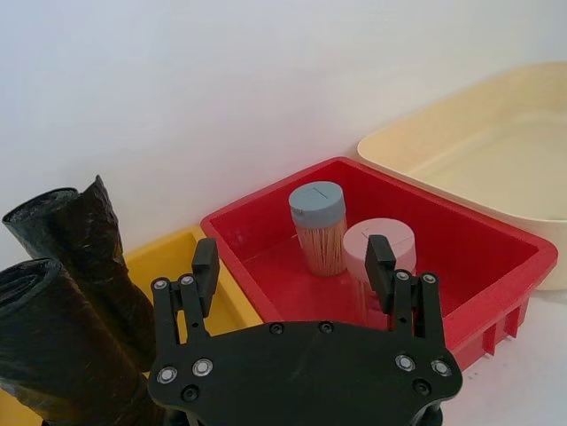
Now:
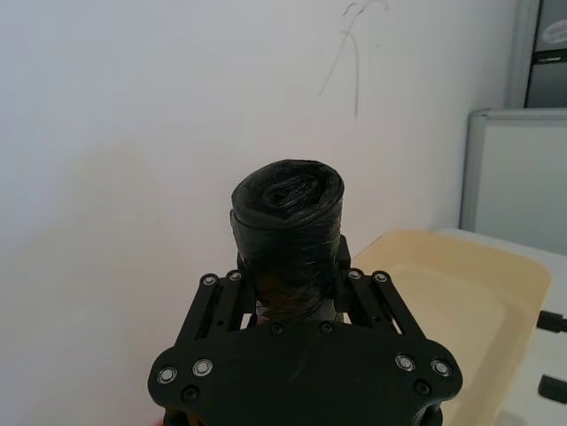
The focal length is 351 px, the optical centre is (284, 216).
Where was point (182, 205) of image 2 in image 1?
out of view
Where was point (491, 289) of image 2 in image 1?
out of view
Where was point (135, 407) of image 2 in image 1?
[203, 182]
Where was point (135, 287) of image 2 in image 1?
[200, 42]
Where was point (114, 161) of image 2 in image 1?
out of view
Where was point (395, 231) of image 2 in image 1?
[524, 67]
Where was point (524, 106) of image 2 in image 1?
out of view
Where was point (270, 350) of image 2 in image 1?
on the gripper
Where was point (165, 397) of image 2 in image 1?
on the gripper
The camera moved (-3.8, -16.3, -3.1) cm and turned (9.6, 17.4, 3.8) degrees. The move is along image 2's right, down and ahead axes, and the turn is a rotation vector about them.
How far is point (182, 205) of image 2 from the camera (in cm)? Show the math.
In image 1: out of view, so can't triangulate
Depth by eye ≈ 34.1 cm
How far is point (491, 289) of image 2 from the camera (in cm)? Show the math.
In image 1: out of view, so can't triangulate
Depth by eye ≈ 55.7 cm
